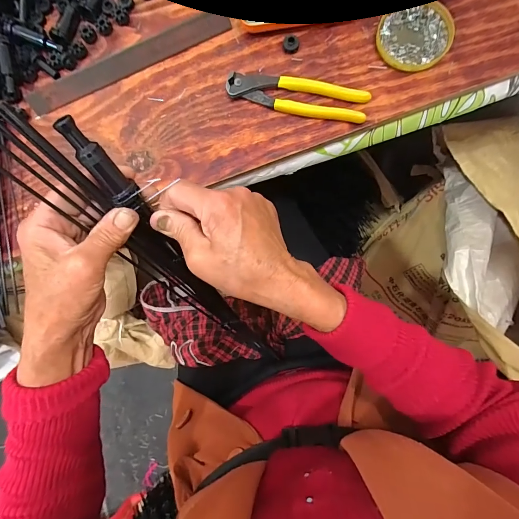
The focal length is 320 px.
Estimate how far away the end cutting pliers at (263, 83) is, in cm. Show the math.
Opposite edges: (227, 79), (367, 102)
Actual size across the line of sight ~ 16.7 cm
Size in the image = sqrt((367 - 227)**2 + (102 - 79)**2) = 142 px
Depth = focal length * actual size / size in the image = 320 * 16.7 / 142 = 37.6 cm
